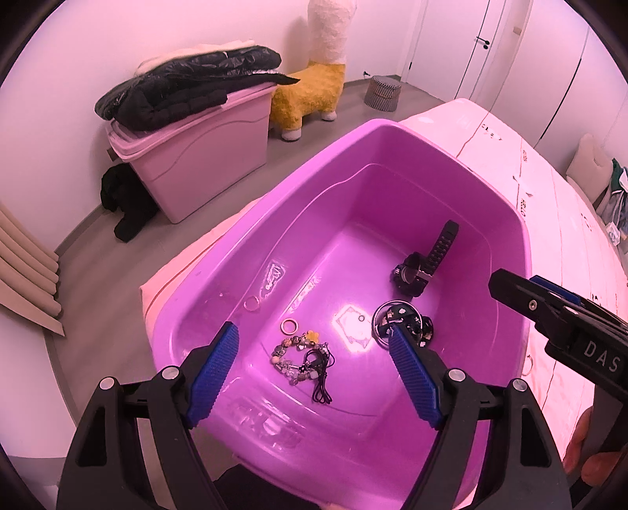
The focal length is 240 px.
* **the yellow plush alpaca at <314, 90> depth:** 1099 millimetres
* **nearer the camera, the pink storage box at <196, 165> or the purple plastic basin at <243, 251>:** the purple plastic basin
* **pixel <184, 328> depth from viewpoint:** 125 millimetres
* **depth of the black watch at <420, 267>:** 307 millimetres
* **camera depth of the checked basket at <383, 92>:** 1461 millimetres
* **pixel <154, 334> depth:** 112 millimetres
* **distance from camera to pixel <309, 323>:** 313 millimetres
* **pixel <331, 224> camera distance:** 319 millimetres
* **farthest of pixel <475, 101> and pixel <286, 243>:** pixel <475, 101>
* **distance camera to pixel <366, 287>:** 349 millimetres
